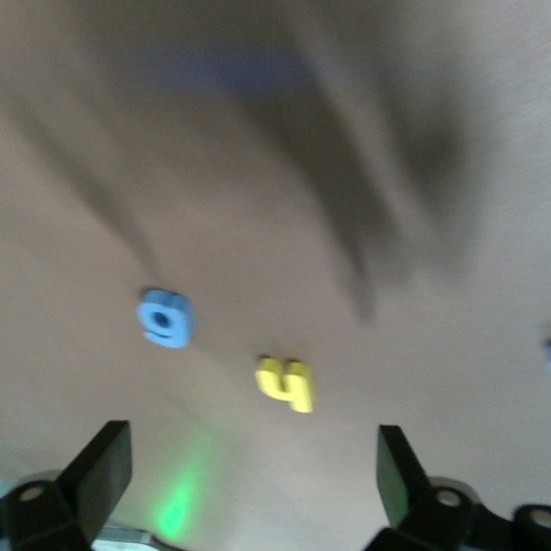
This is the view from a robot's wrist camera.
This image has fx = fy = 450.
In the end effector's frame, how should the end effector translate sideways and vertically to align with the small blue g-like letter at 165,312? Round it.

Left 4 centimeters, then up 4 centimeters.

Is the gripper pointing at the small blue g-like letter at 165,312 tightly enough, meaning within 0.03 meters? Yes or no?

No.

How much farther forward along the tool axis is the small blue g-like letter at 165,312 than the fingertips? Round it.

About 4 centimeters.

